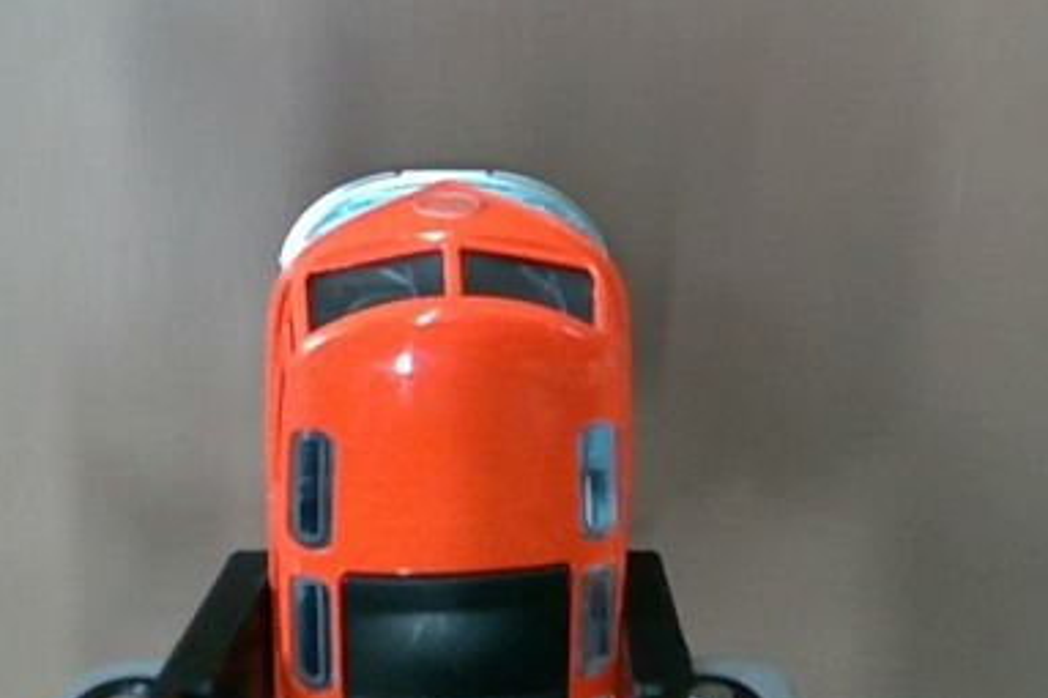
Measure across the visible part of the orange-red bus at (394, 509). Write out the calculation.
True size ≈ 4.3 cm
Opposite edges: (269, 509), (627, 509)
Size in pixels = 627 − 269 = 358 px
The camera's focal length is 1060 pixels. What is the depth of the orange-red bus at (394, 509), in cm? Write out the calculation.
Depth = focal length × true size ÷ size in pixels = 1060 × 4.3 ÷ 358 = 12.7 cm
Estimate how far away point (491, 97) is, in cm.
16.8
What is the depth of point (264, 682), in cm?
14.9
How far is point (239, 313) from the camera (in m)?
0.17
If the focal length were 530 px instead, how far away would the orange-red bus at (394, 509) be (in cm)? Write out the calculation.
Depth = focal length × true size ÷ size in pixels = 530 × 4.3 ÷ 358 = 6.4 cm
